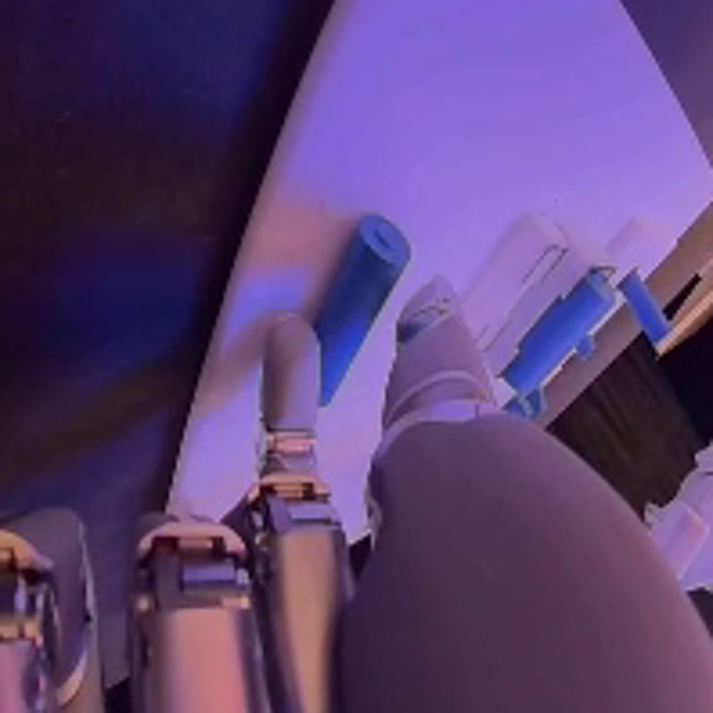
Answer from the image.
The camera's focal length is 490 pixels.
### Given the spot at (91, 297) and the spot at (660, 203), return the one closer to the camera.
spot at (91, 297)

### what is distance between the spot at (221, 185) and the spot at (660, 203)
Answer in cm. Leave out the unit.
26.1

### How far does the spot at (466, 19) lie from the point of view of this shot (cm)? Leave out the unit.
9.5

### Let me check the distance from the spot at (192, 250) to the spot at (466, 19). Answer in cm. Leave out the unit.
7.0

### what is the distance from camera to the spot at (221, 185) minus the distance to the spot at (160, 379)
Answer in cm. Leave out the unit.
-2.7

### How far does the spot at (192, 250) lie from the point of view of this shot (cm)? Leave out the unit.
10.3

